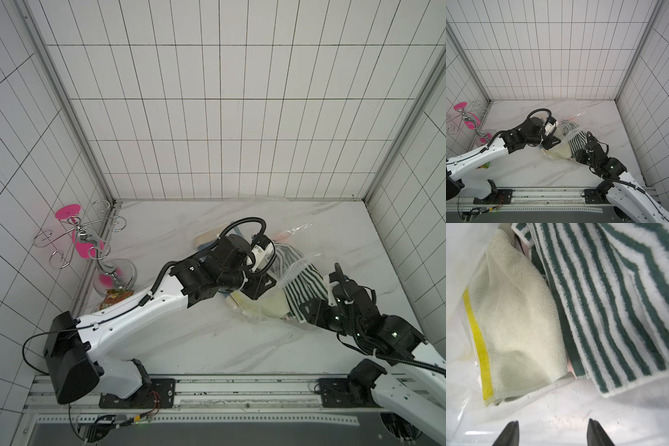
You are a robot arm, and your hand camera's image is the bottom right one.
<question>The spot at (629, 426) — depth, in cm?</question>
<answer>18.5 centimetres</answer>
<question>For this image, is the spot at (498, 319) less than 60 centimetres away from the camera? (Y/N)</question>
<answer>Y</answer>
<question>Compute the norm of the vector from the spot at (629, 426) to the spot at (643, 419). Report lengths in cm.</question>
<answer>1.9 centimetres</answer>
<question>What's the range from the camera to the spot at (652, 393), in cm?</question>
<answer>17.8 centimetres</answer>
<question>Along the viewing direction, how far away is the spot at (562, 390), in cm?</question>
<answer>23.2 centimetres</answer>
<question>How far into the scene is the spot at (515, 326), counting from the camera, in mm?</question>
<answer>217 millimetres</answer>
